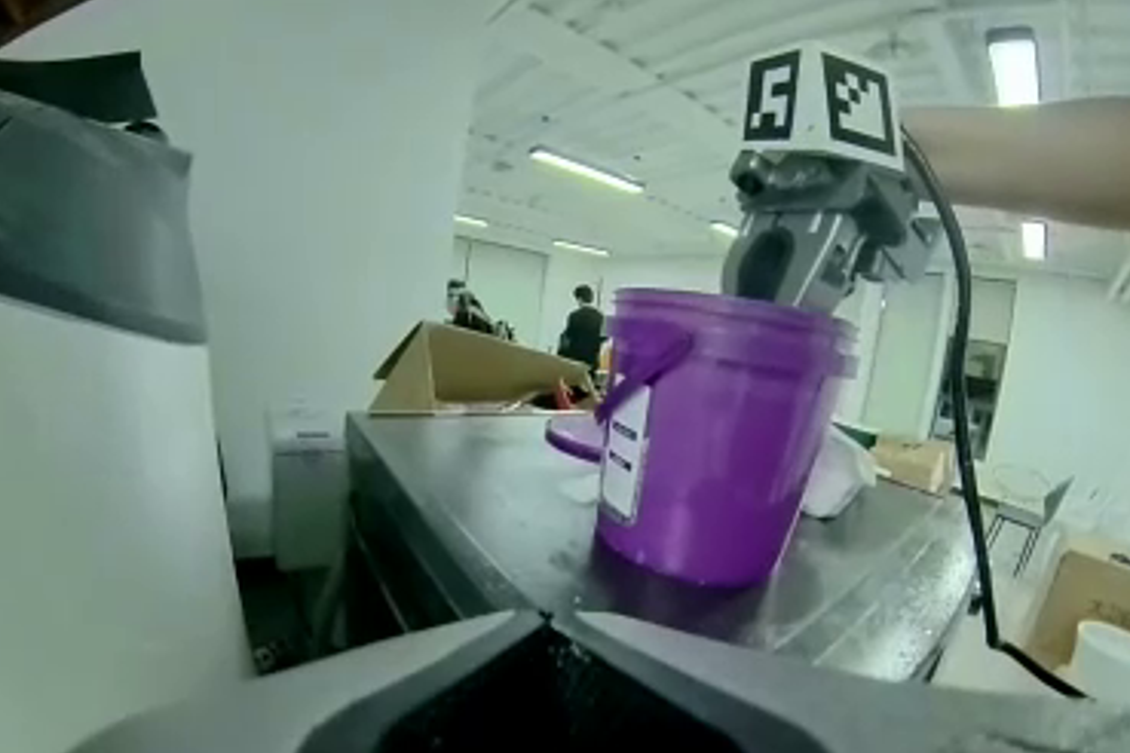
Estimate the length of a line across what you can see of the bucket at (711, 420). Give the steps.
True size ≈ 12.5 cm
Edges: (612, 392), (809, 469)
Size in the image = √((809 − 612)² + (469 − 392)²) = 212 px
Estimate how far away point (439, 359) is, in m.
1.022
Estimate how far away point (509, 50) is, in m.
2.370
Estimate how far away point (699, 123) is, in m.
2.958
